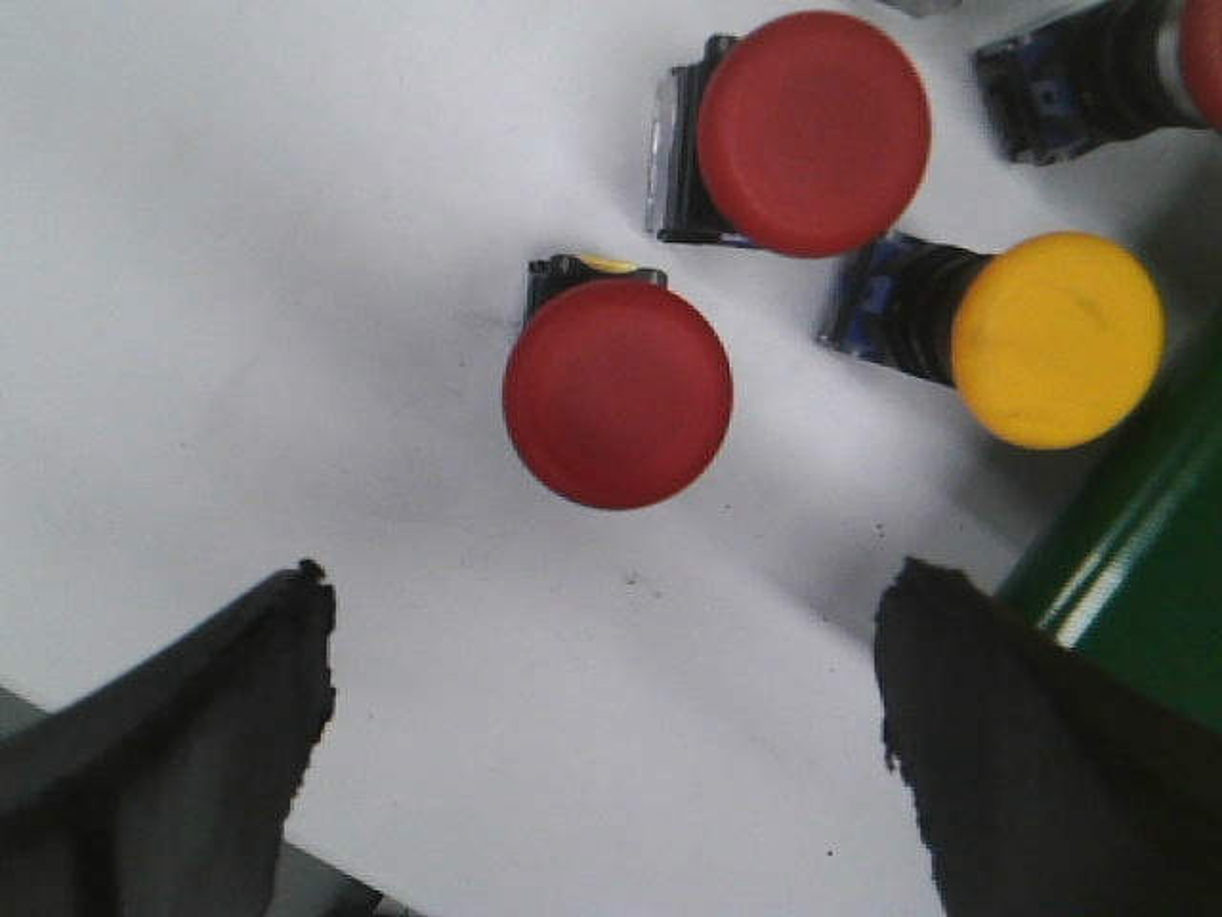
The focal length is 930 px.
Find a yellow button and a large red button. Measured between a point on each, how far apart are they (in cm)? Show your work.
Yellow button: at (1058, 323), depth ≈ 16.4 cm
Large red button: at (1194, 62), depth ≈ 15.8 cm
Difference in the image plane ≈ 4.8 cm
Depth difference = 16.4 - 15.8 = 0.6 cm
Total distance = √(difference in the image plane² + depth difference²) = √(4.8² + 0.6²) = 4.8 cm
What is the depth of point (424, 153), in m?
0.213
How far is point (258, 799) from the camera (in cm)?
9.3
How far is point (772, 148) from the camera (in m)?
0.149
